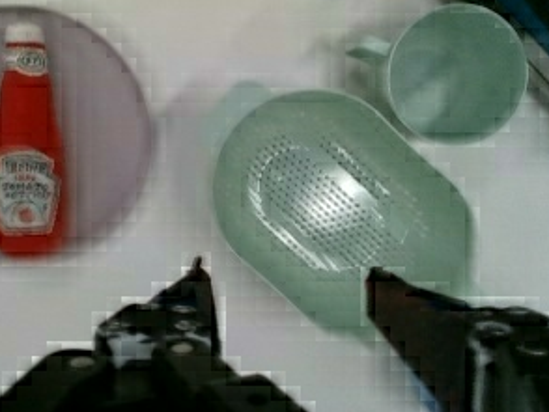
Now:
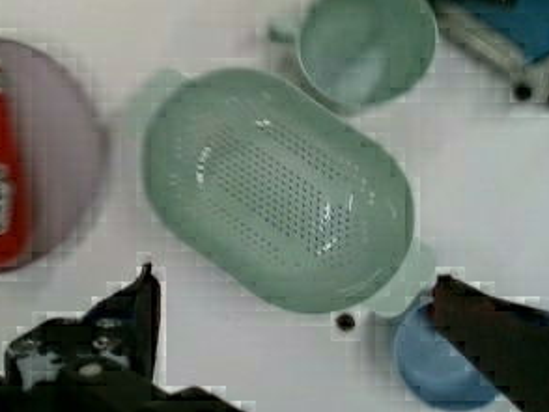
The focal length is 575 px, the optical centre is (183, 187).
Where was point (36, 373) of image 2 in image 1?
on the gripper
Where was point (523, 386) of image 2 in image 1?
on the gripper
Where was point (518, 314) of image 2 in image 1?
on the gripper
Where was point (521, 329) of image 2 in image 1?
on the gripper
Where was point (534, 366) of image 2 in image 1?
on the gripper
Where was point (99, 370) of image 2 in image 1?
on the gripper
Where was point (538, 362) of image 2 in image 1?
on the gripper
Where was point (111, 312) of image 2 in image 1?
on the gripper
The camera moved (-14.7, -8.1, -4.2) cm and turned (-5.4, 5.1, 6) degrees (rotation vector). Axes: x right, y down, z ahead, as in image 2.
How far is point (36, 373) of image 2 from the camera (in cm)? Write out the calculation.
Match in image 1: it moves with the camera, so can't triangulate
Depth by eye ≈ 10.4 cm
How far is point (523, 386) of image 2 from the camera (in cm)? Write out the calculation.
Match in image 1: it moves with the camera, so can't triangulate
Depth by eye ≈ 12.8 cm
